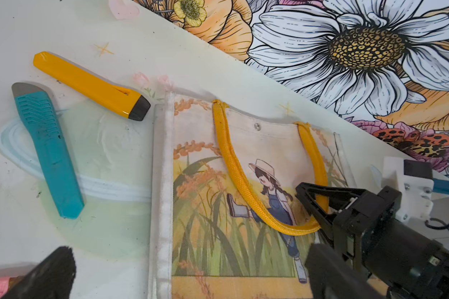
What forward advance puts the fingertips level with the teal knife located at (x=48, y=150)?
15.0 cm.

Checking: how far is the yellow knife located at (x=89, y=85) from my camera right now?
30.1 cm.

Which way should I jog the tool to line it up with the teal knife located at (x=48, y=150), left or right?
Left.

Gripper needs to go left or right to reach the yellow knife located at (x=89, y=85)?
Left.

